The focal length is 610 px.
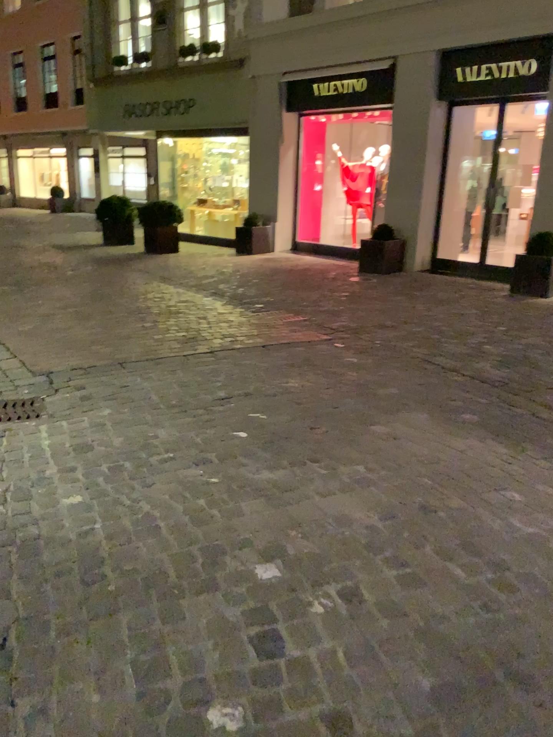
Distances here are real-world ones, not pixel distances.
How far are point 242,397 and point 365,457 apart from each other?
1.04m

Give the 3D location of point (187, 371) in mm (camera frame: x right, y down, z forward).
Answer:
(-607, 76, 4199)

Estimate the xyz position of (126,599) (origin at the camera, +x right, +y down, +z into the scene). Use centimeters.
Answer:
(-47, 76, 193)

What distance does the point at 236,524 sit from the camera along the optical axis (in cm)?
236

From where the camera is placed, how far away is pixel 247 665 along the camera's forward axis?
5.50ft

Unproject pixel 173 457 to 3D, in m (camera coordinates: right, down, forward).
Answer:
(-0.49, 0.46, 2.91)

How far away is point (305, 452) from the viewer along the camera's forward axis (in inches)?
118

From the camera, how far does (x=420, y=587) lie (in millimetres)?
1994

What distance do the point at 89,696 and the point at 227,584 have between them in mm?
562

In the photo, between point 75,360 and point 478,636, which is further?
point 75,360

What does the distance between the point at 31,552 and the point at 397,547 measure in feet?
4.30

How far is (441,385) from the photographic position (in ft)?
13.6

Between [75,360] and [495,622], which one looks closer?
[495,622]

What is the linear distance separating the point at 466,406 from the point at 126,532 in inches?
91.5

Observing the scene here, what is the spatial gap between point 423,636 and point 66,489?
1.58 metres

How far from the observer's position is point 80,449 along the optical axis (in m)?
2.99

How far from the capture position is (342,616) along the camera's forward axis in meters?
1.86

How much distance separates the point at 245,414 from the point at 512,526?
1573 millimetres

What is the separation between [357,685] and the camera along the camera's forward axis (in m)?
1.61

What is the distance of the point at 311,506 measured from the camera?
2.49m
